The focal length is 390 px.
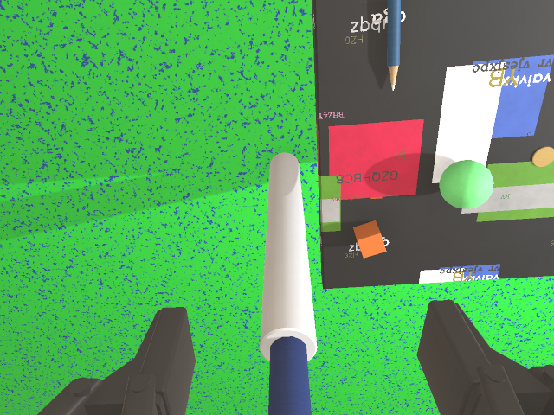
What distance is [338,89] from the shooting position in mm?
428

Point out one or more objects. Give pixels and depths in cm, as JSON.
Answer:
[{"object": "cube", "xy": [370, 239], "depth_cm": 49.1}, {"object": "ball", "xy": [466, 184], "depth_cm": 42.8}, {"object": "coin", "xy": [543, 156], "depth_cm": 46.4}, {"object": "marker", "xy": [393, 38], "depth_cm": 39.0}]

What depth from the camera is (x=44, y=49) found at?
1.046 m

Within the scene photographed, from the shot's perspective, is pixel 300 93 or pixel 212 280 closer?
pixel 300 93

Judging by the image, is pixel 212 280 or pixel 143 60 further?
pixel 212 280

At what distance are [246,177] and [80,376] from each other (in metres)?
1.249

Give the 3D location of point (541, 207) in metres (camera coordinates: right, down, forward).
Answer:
(0.339, 0.001, 0.501)

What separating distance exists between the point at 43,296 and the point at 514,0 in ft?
5.486

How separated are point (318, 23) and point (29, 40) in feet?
3.211

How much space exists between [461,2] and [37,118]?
3.816ft

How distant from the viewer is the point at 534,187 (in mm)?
486

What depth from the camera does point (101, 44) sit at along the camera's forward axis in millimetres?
1038

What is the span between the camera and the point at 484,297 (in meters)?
1.478

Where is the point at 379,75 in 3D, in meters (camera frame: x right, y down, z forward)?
(0.110, -0.142, 0.420)

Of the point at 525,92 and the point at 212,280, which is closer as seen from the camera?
the point at 525,92

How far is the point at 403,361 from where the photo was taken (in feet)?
5.461

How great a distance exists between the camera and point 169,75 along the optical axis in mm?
1077

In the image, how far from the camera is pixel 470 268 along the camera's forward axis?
552mm
